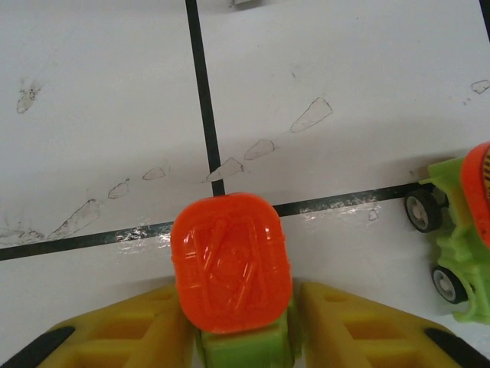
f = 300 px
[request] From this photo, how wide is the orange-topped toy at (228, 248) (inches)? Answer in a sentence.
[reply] The estimated width of the orange-topped toy at (228, 248) is 0.9 in.
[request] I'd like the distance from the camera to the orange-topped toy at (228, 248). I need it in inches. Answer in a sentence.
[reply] The range from the camera to the orange-topped toy at (228, 248) is 2.5 in.
